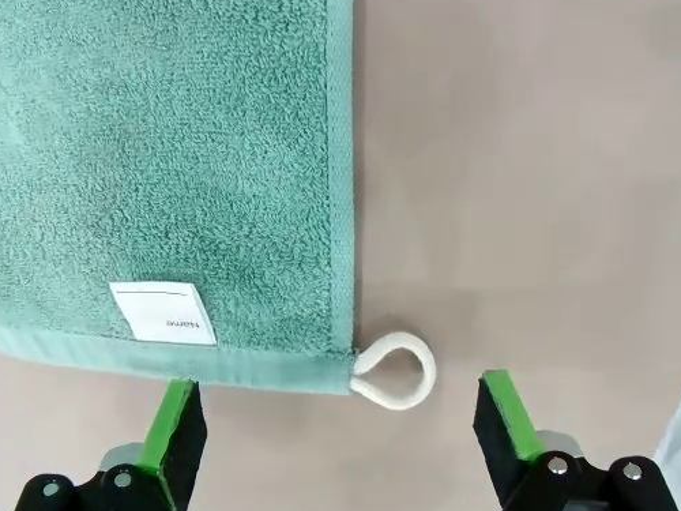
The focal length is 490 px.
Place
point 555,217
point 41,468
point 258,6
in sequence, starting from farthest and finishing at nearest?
point 41,468 > point 555,217 > point 258,6

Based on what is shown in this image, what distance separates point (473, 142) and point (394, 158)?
0.082ft

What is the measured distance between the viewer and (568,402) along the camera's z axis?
0.180m

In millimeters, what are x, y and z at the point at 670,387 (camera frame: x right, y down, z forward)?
(145, 58, 177)

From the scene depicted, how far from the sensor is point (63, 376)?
18.7 centimetres

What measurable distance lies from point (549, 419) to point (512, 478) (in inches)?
3.82

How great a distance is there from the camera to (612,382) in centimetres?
17.6

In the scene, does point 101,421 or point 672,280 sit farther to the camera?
point 101,421

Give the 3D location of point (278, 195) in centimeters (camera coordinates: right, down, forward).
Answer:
(-2.0, -1.9, 15.4)

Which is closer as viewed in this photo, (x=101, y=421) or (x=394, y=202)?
(x=394, y=202)

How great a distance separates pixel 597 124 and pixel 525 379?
3.82 inches

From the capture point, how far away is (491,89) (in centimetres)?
13.9

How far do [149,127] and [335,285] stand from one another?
0.265 feet

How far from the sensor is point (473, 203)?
0.500ft

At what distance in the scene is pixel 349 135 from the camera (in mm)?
146

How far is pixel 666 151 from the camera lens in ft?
0.466

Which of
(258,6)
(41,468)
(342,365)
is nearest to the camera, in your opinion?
(258,6)

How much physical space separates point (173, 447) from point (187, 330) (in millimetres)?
71

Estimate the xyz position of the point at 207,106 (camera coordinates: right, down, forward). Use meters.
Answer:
(-0.041, -0.046, 0.144)

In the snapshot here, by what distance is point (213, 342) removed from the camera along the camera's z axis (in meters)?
0.175

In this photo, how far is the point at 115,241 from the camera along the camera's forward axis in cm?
16.2

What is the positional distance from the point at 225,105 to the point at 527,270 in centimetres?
11.2
